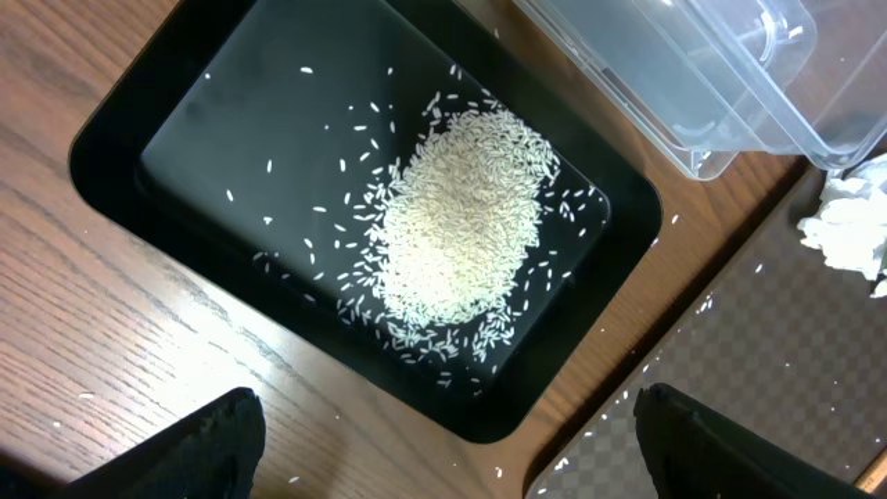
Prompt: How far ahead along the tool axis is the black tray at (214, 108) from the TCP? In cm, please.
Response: 18.2cm

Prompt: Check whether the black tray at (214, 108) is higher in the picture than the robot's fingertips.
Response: yes

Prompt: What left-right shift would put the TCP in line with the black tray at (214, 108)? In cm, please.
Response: 12.7cm to the left

